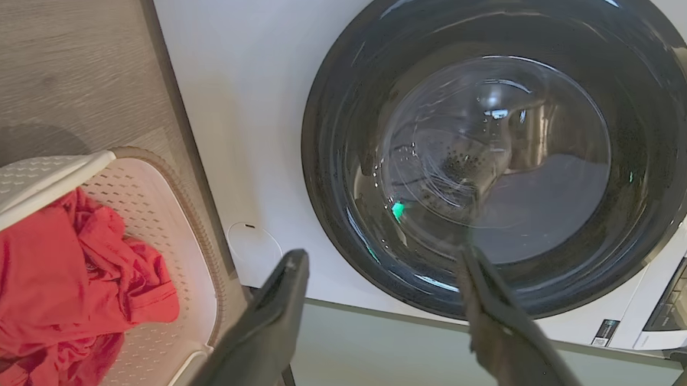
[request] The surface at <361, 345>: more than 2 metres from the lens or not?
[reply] no
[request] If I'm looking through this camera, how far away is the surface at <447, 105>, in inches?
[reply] About 18.5 inches.
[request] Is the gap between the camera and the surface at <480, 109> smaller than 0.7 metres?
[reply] yes
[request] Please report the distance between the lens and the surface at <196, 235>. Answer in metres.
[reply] Approximately 0.472 metres.
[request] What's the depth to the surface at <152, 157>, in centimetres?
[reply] 40.7 centimetres.
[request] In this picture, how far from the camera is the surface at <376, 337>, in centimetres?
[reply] Approximately 75.1 centimetres.
